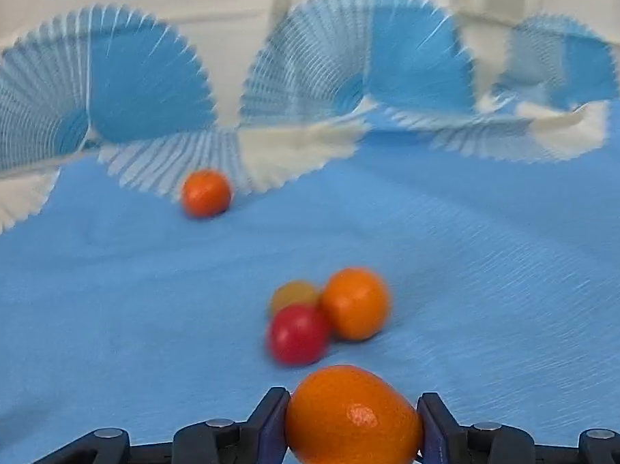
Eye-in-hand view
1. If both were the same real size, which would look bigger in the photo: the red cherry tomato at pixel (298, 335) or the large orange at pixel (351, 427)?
the large orange
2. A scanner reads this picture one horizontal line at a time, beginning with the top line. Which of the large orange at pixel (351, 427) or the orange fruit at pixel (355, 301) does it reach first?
the orange fruit
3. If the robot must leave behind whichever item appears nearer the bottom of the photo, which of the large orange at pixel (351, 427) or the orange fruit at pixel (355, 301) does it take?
the orange fruit
